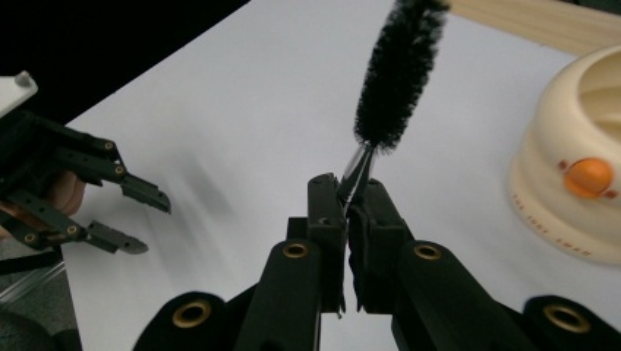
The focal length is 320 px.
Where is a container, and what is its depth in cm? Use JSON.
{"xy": [579, 168], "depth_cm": 15.1}
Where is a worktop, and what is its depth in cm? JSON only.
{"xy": [242, 94], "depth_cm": 39.6}
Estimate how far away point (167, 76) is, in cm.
46.8
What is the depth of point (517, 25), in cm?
35.8
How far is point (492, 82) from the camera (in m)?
0.30
